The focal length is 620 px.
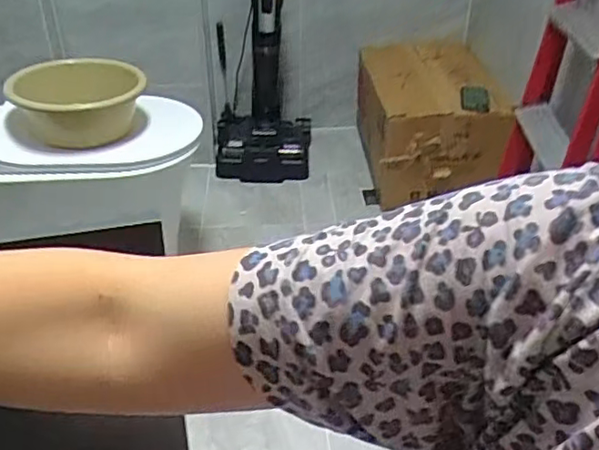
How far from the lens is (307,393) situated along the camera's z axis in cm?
28.2

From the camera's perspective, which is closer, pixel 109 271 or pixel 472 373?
pixel 472 373

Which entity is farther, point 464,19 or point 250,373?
point 464,19

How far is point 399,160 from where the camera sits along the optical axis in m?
1.649

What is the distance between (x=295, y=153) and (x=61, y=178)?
860 millimetres

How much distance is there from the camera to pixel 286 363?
0.275 metres

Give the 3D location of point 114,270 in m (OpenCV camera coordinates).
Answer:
(-0.099, 0.024, 0.329)

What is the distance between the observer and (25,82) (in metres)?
1.248

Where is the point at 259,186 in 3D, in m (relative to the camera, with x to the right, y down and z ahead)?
(-0.119, -0.117, 1.867)

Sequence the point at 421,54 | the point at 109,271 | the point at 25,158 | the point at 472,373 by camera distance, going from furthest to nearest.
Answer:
the point at 421,54 > the point at 25,158 > the point at 109,271 > the point at 472,373

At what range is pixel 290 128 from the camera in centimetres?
209.9

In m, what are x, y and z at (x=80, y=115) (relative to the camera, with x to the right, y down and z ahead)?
(-0.420, -0.211, 1.188)

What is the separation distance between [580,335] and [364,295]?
0.084 metres

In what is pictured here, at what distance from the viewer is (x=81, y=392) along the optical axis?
0.315 metres

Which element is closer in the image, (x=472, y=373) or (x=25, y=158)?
(x=472, y=373)

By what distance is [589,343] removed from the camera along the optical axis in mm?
212

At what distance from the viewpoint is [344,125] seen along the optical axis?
219.1 centimetres

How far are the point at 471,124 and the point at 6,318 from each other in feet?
4.668

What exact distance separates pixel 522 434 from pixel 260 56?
1.726 metres

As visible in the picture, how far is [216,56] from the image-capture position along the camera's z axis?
6.328ft

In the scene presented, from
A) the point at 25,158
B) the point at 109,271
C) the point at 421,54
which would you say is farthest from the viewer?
the point at 421,54

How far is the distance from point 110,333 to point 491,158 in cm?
149.6

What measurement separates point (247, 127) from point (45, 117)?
0.909m
